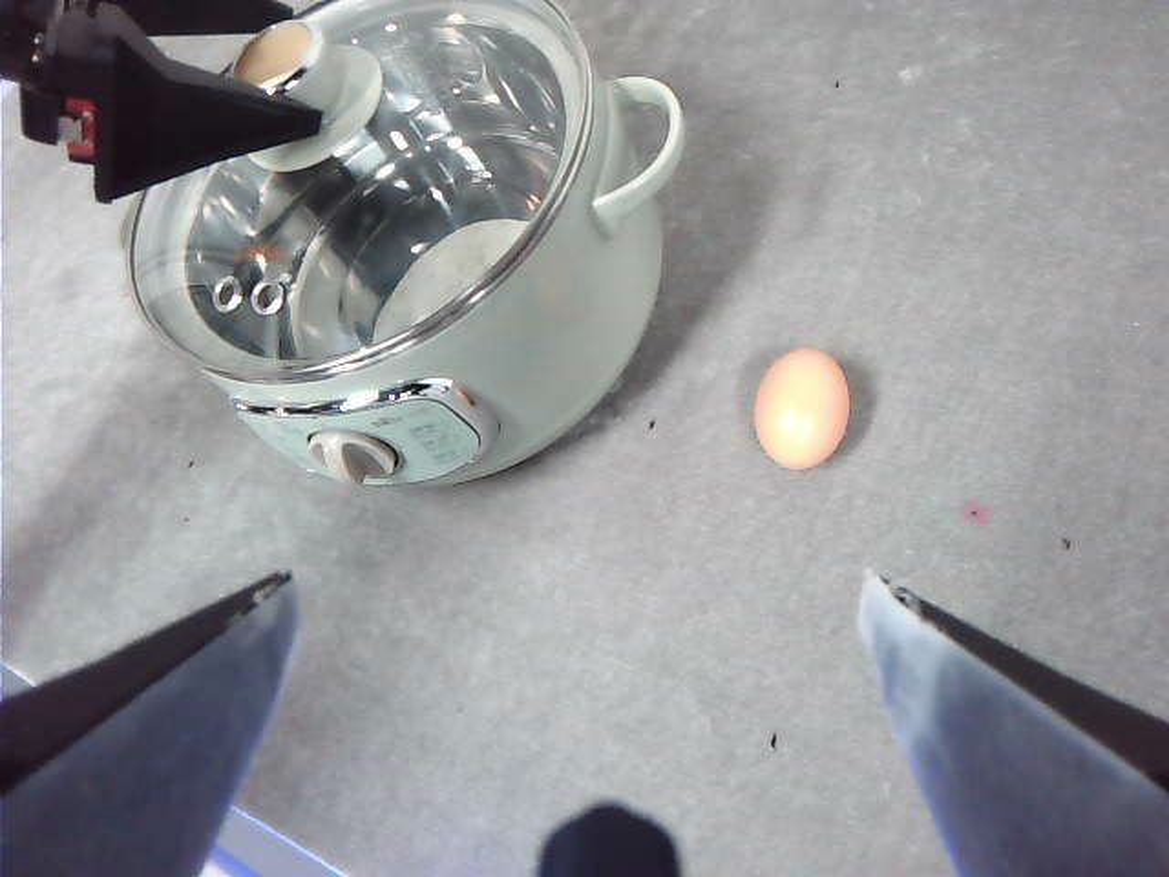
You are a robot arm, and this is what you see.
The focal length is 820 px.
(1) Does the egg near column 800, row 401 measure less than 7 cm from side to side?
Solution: Yep
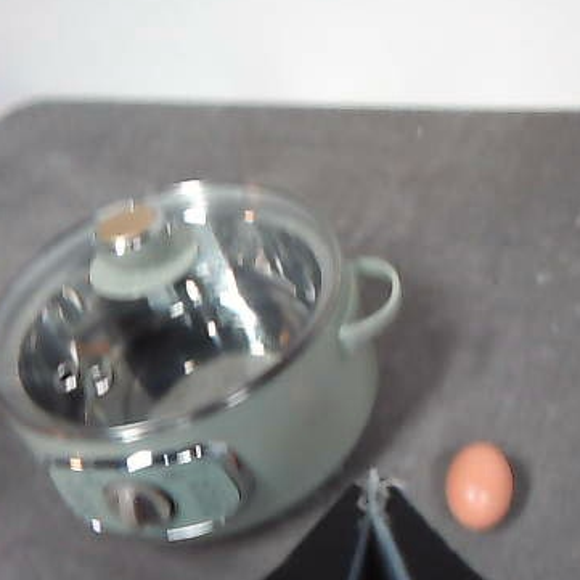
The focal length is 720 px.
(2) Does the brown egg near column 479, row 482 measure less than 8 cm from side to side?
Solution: Yep
